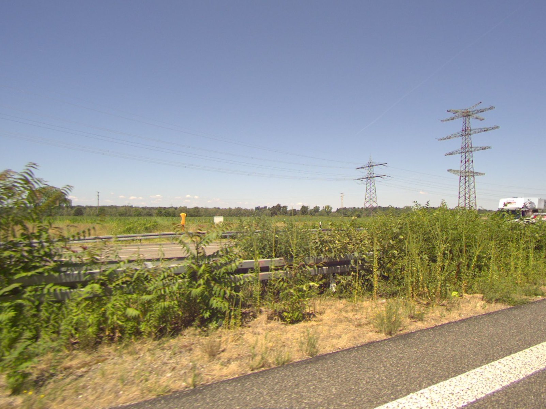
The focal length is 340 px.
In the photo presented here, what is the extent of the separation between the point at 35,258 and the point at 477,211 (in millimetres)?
9116

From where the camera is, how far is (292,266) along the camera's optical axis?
4.72 m

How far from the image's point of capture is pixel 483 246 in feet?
22.2

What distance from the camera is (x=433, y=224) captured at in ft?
20.8

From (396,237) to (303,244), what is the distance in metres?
2.28

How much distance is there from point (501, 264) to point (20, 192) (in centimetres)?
825

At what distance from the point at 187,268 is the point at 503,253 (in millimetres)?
7211

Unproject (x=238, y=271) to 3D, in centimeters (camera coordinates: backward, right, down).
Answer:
(-482, -49, 93)

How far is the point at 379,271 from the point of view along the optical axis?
589 cm

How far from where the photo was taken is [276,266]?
513 cm

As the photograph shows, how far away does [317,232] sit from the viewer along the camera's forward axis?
5.44m

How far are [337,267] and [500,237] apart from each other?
4300 millimetres

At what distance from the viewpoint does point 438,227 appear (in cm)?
590

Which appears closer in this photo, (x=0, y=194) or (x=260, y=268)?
(x=0, y=194)

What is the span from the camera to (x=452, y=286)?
5253 mm

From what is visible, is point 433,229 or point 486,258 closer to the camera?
point 433,229

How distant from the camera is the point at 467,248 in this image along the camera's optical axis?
6.50 meters

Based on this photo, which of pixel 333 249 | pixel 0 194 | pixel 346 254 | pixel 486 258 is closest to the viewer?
pixel 0 194

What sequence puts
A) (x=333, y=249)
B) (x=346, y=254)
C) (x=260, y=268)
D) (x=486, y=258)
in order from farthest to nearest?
(x=486, y=258)
(x=346, y=254)
(x=333, y=249)
(x=260, y=268)

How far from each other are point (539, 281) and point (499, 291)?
1.96 m

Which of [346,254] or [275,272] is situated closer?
[275,272]

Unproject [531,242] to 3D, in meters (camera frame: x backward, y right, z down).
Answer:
(-8.67, 6.71, 0.94)

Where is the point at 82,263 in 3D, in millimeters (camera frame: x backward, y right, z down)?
(-4236, -2394, 713)
